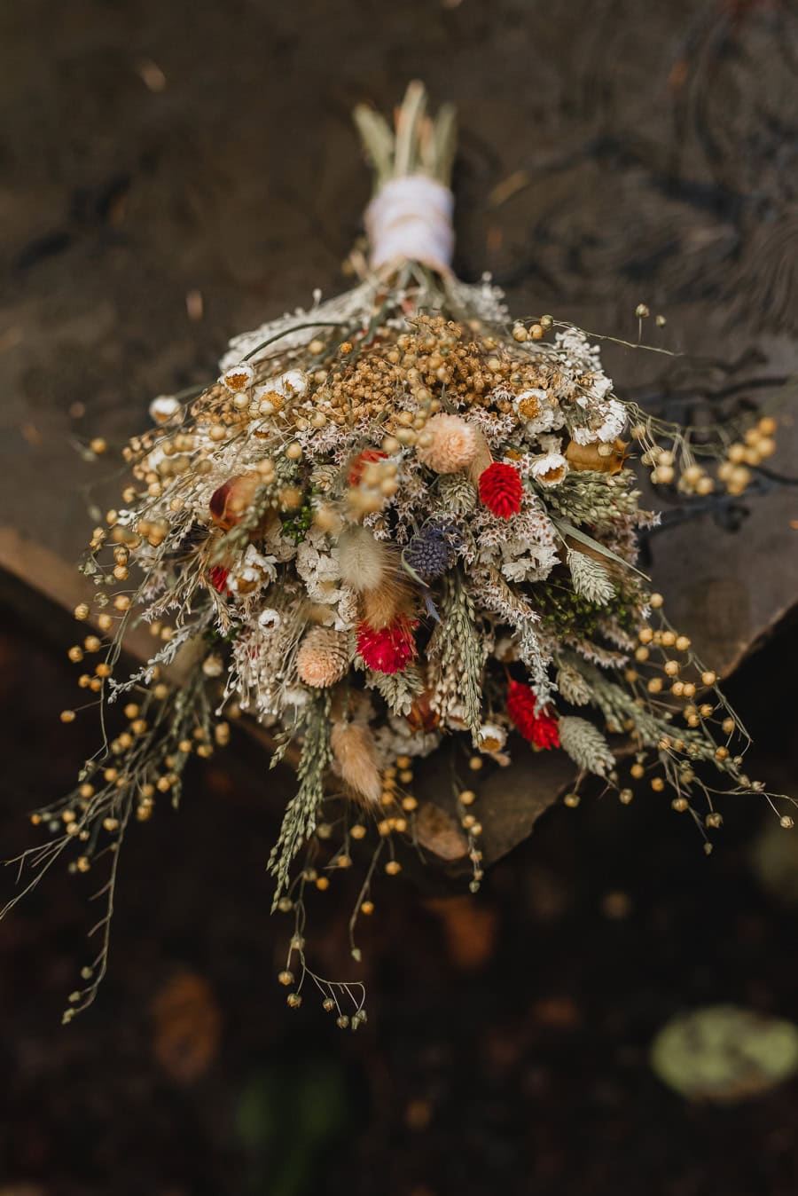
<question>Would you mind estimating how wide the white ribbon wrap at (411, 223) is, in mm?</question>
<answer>47 millimeters</answer>
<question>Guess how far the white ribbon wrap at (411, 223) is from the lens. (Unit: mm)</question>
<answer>634 millimeters</answer>
